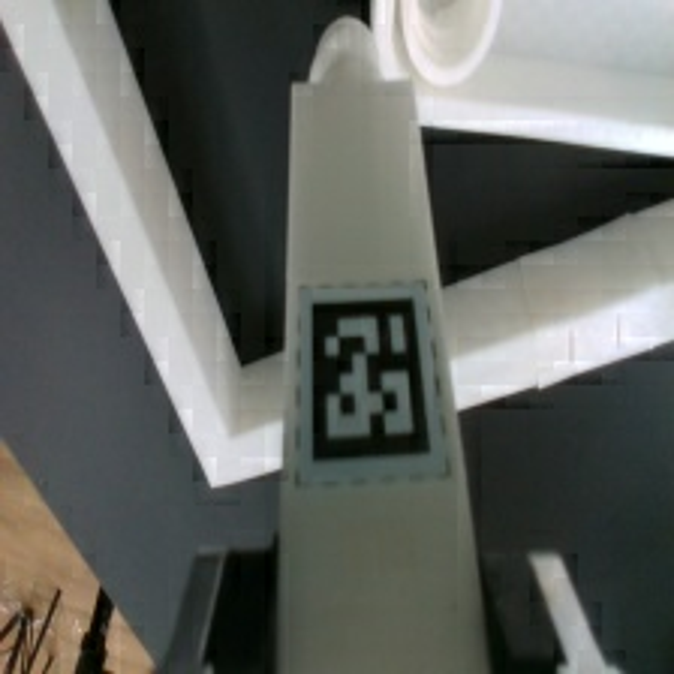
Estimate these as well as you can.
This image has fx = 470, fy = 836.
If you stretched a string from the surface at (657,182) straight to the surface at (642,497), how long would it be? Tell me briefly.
roughly 13.9 centimetres
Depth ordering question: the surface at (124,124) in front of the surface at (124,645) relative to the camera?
Yes
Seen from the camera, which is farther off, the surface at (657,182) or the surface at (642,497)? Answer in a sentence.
The surface at (642,497) is farther.
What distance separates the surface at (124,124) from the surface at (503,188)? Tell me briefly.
Estimated: 16.6 centimetres.
